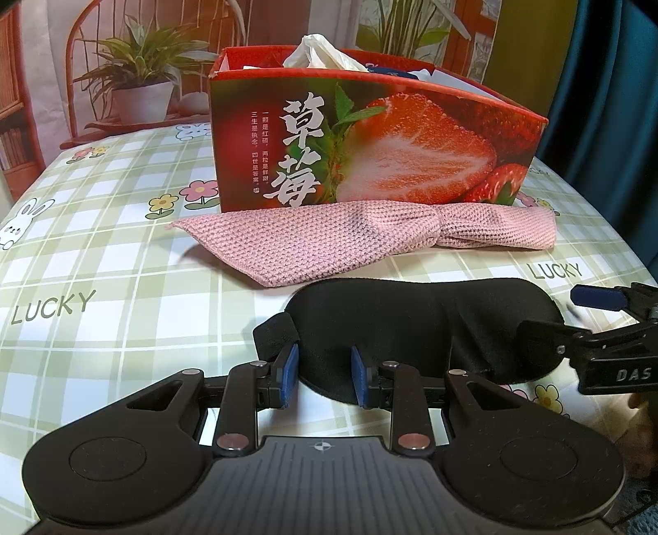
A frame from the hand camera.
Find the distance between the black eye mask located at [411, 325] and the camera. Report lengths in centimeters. 17.2 centimeters.
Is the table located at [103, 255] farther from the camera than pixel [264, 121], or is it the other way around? The table located at [103, 255].
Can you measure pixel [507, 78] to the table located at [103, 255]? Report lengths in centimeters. 79.7 centimeters.
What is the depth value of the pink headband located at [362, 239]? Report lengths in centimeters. 20.7 centimeters.
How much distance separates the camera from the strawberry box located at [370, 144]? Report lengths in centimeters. 20.1 centimeters.
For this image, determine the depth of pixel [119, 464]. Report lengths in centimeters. 4.4 centimeters.
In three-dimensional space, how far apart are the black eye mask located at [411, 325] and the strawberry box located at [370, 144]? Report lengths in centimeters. 12.6 centimeters.
